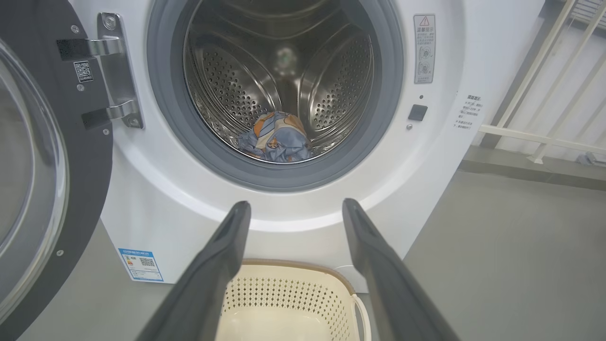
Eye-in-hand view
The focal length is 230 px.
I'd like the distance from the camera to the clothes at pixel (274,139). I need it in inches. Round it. 20 in
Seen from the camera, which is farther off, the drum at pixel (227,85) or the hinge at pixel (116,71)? the drum
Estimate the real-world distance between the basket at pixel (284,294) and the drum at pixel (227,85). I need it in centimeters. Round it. 53 cm
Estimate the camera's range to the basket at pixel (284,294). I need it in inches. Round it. 19 in
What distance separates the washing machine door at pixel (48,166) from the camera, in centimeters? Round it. 16 cm
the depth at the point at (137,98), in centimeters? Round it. 29 cm
